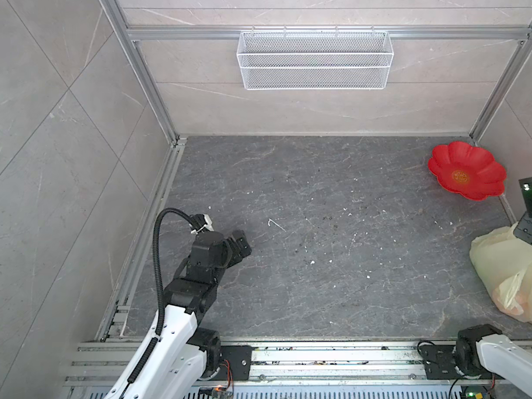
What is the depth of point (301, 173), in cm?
111.8
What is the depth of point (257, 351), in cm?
78.1
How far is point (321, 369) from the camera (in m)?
0.749
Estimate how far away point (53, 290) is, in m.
0.699
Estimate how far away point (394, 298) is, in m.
0.850
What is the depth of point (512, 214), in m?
1.073
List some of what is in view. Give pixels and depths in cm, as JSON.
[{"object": "red flower-shaped plastic plate", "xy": [470, 171], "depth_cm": 112.4}, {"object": "white wire mesh basket", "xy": [363, 63], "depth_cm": 89.8}]
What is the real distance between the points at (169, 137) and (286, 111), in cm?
47.3
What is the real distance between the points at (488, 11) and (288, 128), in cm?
74.3
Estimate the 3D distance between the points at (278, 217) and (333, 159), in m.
0.306
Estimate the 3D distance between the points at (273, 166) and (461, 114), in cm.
72.7
